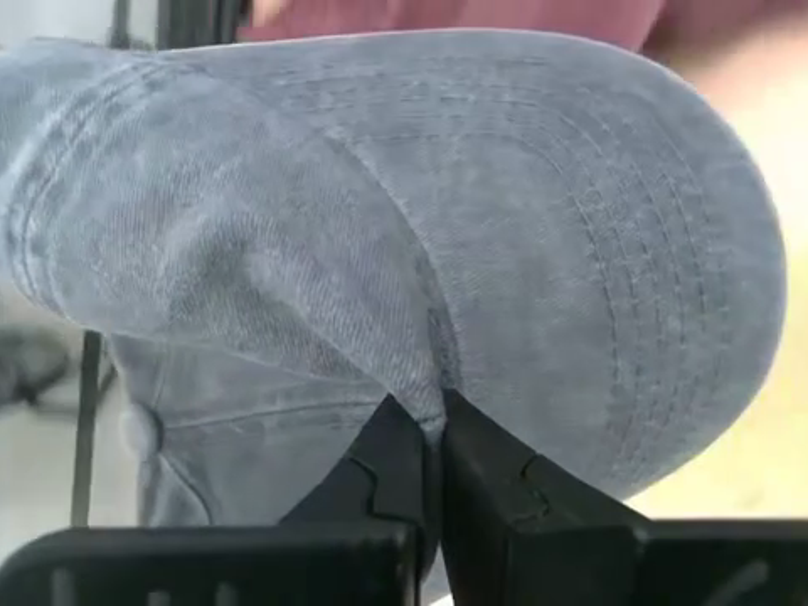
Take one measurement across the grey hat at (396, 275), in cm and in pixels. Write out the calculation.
True size ≈ 17.2 cm
Edges: (16, 285), (783, 266)
Size in the image = √((783 − 16)² + (285 − 266)²) = 767 px
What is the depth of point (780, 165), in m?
0.224
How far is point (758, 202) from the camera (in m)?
0.117
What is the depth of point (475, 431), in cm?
8.3
